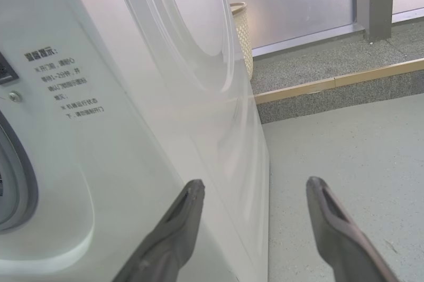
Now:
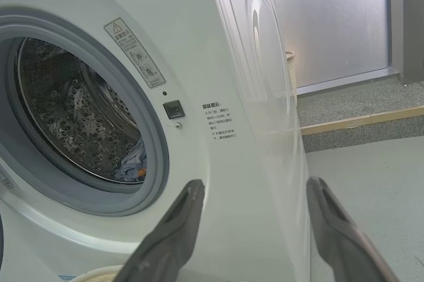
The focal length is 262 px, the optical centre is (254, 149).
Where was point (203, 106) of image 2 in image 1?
[28, 56]
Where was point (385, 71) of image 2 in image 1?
[350, 28]
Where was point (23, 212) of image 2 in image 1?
out of view
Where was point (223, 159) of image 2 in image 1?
[97, 149]
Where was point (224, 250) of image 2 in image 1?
hidden
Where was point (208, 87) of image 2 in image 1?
[24, 18]
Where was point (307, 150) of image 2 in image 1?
[265, 121]
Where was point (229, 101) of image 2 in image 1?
[72, 48]
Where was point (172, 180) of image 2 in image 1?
[43, 182]
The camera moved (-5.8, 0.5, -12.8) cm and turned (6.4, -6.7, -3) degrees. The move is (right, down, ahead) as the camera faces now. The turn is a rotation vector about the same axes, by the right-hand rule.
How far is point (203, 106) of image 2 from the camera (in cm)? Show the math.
Same point in image 1: (28, 56)
Lens distortion: too large to triangulate
Estimated depth ≈ 30.6 cm
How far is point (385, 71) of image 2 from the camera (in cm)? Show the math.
Same point in image 1: (350, 28)
Lens distortion: small
Without the rotation = (350, 28) rotated by (-6.4, 6.7, 3) degrees = (387, 63)
Disparity in y = 63 − 71 = -8 px, too small to triangulate
Estimated depth ≈ 116.6 cm
